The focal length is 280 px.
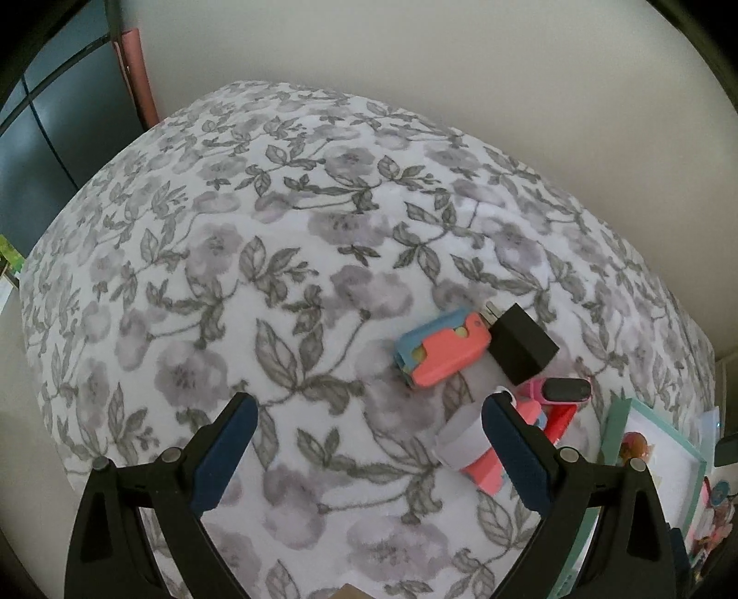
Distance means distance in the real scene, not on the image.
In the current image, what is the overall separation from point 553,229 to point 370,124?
0.949 ft

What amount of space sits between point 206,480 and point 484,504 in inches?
7.37

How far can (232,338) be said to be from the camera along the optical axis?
0.203m

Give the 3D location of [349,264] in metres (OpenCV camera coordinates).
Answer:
(-0.016, -0.044, 0.236)

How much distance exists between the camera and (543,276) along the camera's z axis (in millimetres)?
241

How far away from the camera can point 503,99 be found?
294 millimetres

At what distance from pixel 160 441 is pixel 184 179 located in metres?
0.318

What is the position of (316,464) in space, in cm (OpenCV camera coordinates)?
(-3.5, 9.9, 17.0)

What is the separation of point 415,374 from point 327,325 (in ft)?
0.249

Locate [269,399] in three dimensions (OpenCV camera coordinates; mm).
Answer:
(-70, 59, 186)

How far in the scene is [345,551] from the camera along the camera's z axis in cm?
14.4

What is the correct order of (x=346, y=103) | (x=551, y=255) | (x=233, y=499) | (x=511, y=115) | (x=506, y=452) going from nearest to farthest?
(x=506, y=452)
(x=233, y=499)
(x=551, y=255)
(x=511, y=115)
(x=346, y=103)

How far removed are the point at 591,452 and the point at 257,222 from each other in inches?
15.05

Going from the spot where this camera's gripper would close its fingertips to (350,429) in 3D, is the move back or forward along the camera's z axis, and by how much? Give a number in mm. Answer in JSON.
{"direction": "forward", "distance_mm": 52}

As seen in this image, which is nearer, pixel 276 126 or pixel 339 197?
pixel 339 197

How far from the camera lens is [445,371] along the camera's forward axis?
0.606 feet

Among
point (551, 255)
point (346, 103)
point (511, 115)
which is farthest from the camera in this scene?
point (346, 103)

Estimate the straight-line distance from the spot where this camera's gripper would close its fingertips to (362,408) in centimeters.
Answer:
6.5

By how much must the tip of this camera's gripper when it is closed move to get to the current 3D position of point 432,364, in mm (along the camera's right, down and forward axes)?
(43, -3, 54)

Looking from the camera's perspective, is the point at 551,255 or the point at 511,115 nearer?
the point at 551,255

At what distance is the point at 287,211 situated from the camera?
25.0 centimetres

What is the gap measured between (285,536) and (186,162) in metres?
0.457

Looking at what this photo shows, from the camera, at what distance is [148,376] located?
0.183 metres

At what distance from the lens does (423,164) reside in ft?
1.003

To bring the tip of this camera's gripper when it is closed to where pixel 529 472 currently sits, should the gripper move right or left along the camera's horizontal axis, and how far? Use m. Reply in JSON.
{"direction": "right", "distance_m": 0.049}

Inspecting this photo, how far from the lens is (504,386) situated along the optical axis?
0.199 meters

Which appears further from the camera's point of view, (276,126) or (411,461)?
(276,126)
